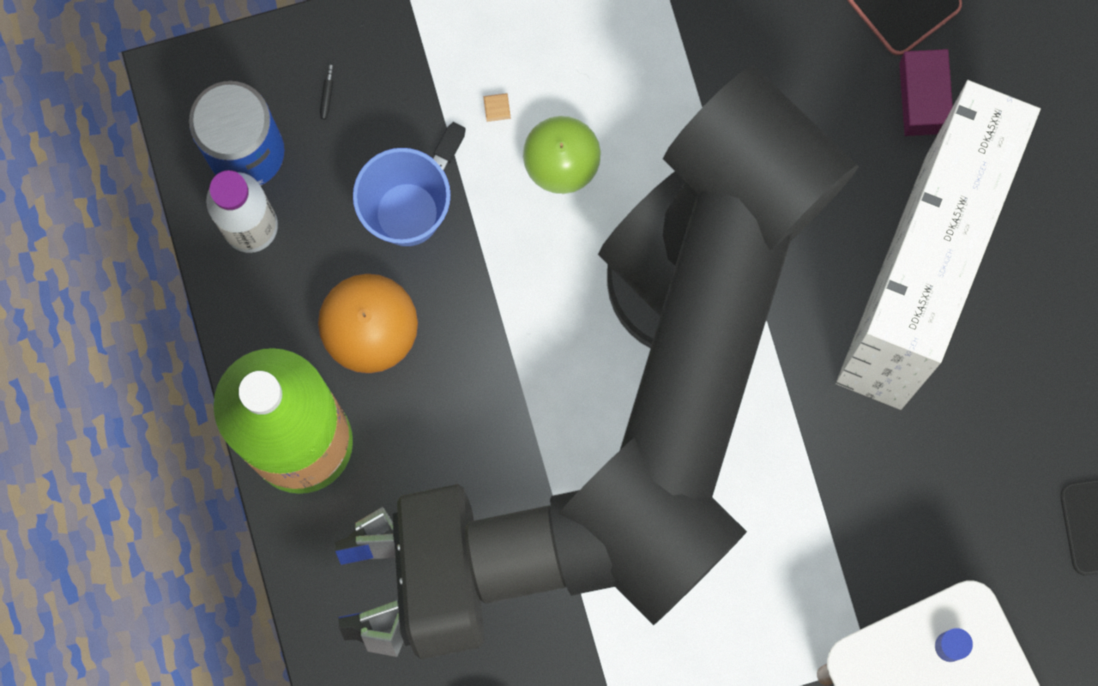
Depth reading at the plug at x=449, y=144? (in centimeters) 244
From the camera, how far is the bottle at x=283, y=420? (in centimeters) 214
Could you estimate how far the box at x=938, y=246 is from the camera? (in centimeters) 215
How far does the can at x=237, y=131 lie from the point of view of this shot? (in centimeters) 233
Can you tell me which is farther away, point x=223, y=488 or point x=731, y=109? point x=223, y=488
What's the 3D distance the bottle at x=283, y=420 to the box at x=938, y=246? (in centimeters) 51
